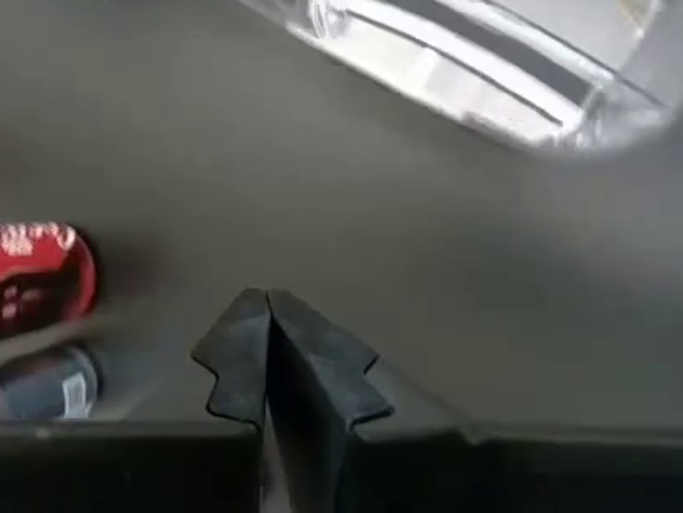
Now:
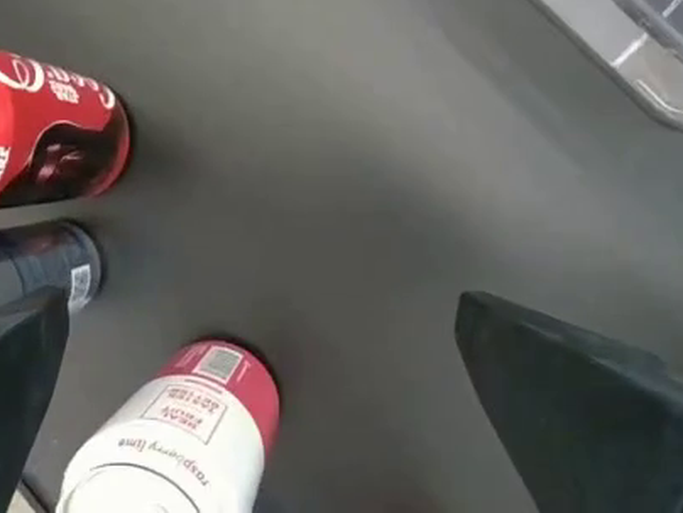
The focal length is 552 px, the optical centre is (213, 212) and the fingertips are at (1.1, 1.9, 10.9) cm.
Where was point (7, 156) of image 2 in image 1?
out of view
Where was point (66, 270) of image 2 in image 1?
[57, 384]
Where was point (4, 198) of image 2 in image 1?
out of view
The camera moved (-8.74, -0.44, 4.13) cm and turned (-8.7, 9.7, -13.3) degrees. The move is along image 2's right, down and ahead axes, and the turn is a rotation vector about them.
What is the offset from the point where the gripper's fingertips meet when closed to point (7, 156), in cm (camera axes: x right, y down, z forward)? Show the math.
Same point in image 1: out of view, so can't triangulate
Depth ≈ 19.5 cm
Right of the camera = (x − centre x) × depth / focal length = (7 − 213) × 19.5 / 552 = -7.3 cm
Down from the camera = (y − centre y) × depth / focal length = (156 − 212) × 19.5 / 552 = -2.0 cm
Offset = (right, down, depth) − fingertips = (-7.3, -2.0, 19.5) − (1.1, 1.9, 10.9) = (-8.4, -3.9, 8.6) cm
If I closed now, would that point be between the fingertips? no
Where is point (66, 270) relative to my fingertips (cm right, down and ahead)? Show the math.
Same point in image 1: (57, 384)
Lens distortion: small
Corrected for the turn = (57, 384) rotated by (8.7, -9.7, 13.3) degrees = (-71, 252)
Parallax in x = -71 − 66 = -137 px
Pixels from centre = -71 − 213 = -284 px
Depth = (focal length × move right − pixels from centre × move ahead) / parallax = (552 × (-8.74) − (-284) × 4.13) / (-137) = (-4824.48 − (-1172.92)) / (-137) = -3651.56 / (-137) = 26.7 cm
Right of the camera = (x − centre x) × depth / focal length = (66 − 213) × 26.7 / 552 = -7.1 cm
Down from the camera = (y − centre y) × depth / focal length = (270 − 212) × 26.7 / 552 = 2.8 cm
Offset = (right, down, depth) − fingertips = (-7.1, 2.8, 26.7) − (1.1, 1.9, 10.9) = (-8.2, 0.9, 15.8) cm
If I closed now, would that point be between the fingertips? no
